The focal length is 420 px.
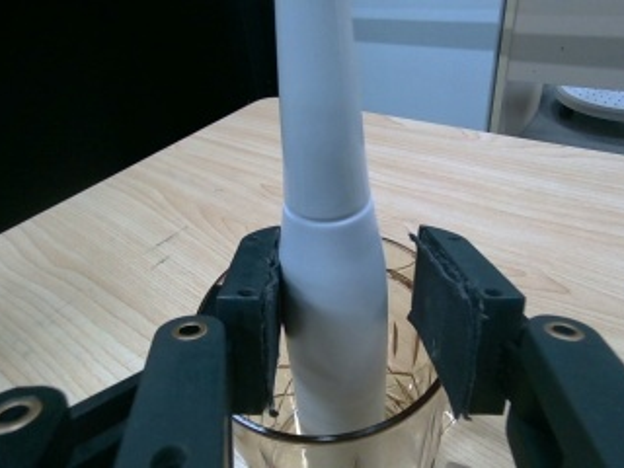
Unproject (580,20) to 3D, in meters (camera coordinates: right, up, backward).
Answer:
(0.669, 0.533, -1.049)

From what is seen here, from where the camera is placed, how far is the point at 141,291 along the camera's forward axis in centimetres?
28.8

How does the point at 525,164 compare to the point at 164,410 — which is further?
the point at 525,164

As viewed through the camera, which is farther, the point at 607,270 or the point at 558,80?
the point at 558,80

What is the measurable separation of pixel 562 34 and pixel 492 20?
0.179m

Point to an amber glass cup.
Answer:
[408, 429]

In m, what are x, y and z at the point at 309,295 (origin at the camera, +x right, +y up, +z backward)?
(-0.001, -0.013, -0.088)

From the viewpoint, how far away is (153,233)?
343 millimetres

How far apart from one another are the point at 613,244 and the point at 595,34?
1.056m

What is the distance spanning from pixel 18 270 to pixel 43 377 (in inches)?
4.92

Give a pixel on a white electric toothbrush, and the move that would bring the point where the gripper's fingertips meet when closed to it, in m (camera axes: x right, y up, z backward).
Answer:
(330,254), offset (-0.005, 0.004, 0.029)

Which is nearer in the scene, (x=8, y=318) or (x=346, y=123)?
(x=346, y=123)

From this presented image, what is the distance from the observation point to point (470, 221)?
305 millimetres

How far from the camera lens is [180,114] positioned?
1.342 metres

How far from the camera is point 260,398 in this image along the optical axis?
7.9 cm

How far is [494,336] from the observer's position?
7.2 centimetres

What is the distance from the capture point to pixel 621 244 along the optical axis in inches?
10.58

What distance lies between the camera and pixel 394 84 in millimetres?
1406

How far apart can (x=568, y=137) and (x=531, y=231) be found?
1462 mm
